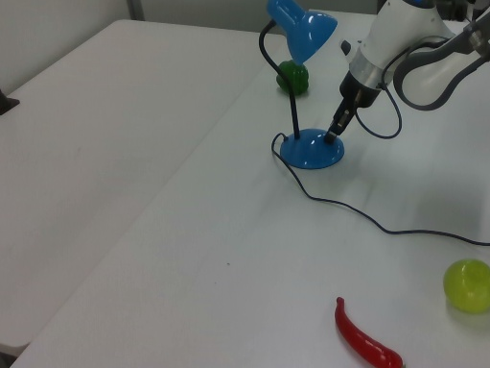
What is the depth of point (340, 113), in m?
1.14
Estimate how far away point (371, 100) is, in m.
1.12
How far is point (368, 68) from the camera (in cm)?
106.4
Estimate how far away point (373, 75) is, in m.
1.07
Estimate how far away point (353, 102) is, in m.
1.12
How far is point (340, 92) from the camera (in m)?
1.13
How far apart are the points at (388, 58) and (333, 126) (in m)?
0.18
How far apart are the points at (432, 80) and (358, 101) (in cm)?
20.6
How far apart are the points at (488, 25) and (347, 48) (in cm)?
30.2
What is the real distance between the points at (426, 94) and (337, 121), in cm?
22.9
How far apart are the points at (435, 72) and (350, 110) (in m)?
0.23
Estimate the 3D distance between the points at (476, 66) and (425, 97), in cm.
9.2
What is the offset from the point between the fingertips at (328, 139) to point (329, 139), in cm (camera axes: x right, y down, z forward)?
0.1, 0.1, -1.6
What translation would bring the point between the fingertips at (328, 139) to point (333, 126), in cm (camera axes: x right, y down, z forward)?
0.6, -2.2, -9.3
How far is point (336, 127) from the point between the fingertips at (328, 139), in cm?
9.8
